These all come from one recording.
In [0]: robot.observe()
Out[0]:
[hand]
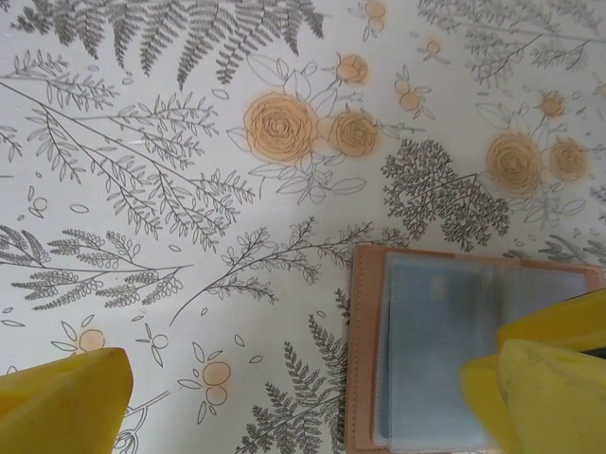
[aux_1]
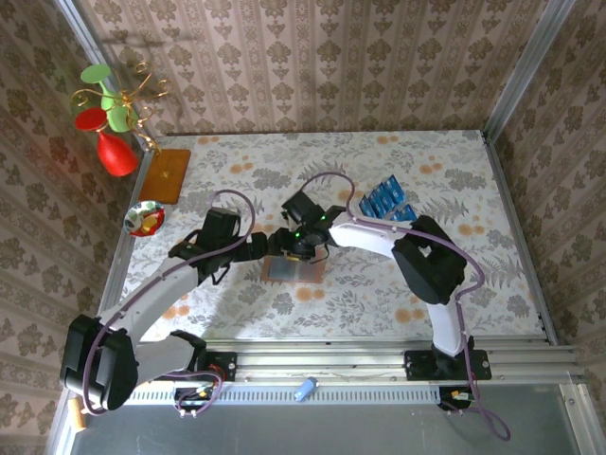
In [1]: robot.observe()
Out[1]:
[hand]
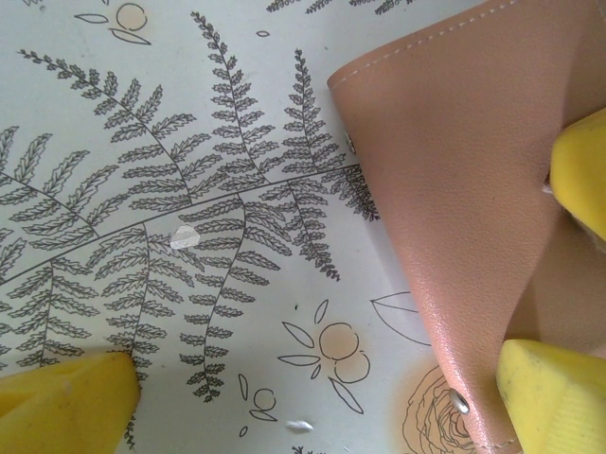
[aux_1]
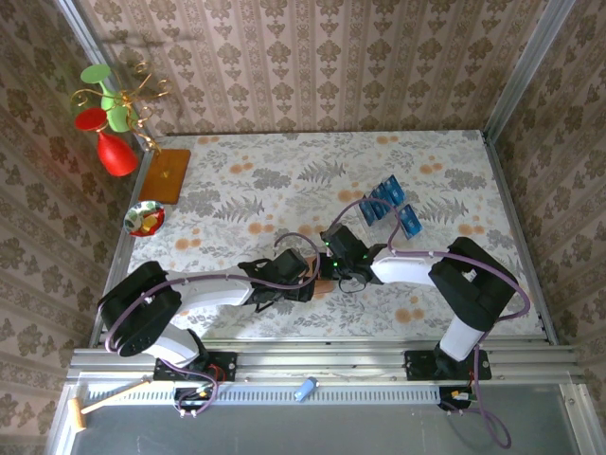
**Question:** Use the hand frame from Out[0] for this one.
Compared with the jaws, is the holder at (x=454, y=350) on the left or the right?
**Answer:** right

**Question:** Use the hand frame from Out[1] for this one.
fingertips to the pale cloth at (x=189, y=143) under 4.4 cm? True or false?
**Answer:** False.

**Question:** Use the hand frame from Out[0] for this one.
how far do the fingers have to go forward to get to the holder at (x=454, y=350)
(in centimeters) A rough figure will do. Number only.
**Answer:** 8

